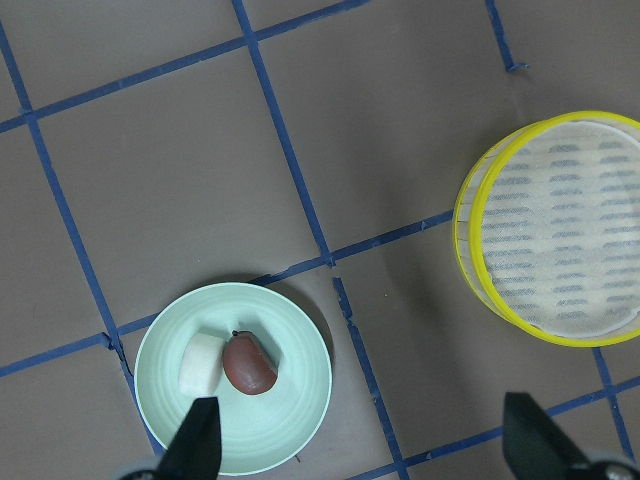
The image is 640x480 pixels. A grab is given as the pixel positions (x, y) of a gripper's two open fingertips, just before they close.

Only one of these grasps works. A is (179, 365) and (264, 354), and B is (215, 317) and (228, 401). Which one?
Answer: B

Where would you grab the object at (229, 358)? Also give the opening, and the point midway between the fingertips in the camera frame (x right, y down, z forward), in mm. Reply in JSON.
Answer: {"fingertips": [[222, 397], [236, 319]], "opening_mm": 84, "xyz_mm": [-97, 121, 480]}

